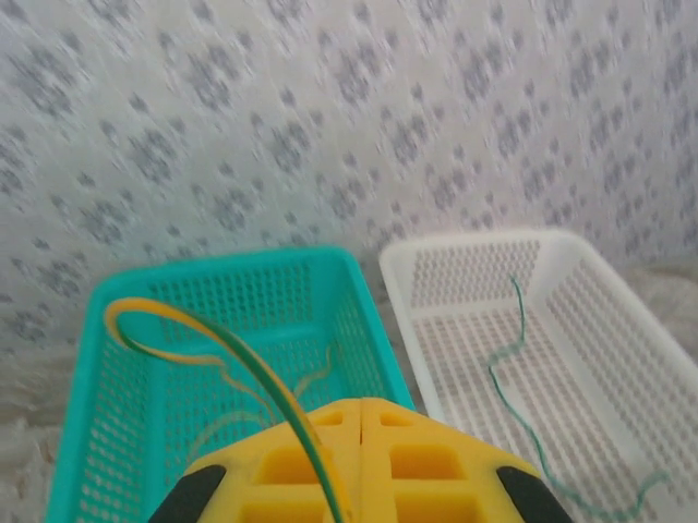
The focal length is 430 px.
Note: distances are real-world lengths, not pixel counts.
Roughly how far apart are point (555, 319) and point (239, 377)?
391mm

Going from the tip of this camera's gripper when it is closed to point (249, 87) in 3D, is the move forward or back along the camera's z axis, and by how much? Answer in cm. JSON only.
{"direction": "forward", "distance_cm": 24.8}

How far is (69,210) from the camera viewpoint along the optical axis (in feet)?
1.232

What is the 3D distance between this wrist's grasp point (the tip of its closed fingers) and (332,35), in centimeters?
31.7

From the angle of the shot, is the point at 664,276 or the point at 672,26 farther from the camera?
the point at 664,276

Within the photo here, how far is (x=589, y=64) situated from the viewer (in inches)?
15.92

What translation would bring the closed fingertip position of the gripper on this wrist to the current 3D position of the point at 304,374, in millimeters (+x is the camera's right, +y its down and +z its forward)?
(-56, 89, 381)

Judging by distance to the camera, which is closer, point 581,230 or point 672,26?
point 672,26

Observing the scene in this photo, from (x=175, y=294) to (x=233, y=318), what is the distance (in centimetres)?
7.1

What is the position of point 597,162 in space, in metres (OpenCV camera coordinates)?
(0.287, -0.117, 0.501)

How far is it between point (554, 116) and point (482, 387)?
0.300 m

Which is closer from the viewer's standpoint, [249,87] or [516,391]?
[249,87]

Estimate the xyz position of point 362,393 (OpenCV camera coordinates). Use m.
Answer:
(0.008, 0.129, 0.417)

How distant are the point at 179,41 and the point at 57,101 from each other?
102mm

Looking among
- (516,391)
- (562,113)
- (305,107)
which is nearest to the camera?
(305,107)

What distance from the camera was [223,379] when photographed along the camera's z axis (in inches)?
18.17

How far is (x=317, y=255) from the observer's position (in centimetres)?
46.5

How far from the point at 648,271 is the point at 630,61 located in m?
0.360

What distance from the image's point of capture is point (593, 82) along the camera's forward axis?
0.420 meters

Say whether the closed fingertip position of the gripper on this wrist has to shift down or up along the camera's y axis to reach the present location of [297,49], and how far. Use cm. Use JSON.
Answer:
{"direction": "up", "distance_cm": 20.0}

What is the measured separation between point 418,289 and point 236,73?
12.41 inches

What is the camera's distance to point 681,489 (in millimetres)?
390

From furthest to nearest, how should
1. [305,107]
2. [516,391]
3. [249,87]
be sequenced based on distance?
[516,391]
[305,107]
[249,87]

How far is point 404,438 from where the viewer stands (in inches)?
2.83

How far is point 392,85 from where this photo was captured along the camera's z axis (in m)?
0.370

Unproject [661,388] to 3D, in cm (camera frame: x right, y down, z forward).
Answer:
(30.1, 12.4, 41.4)

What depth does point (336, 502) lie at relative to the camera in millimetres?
56
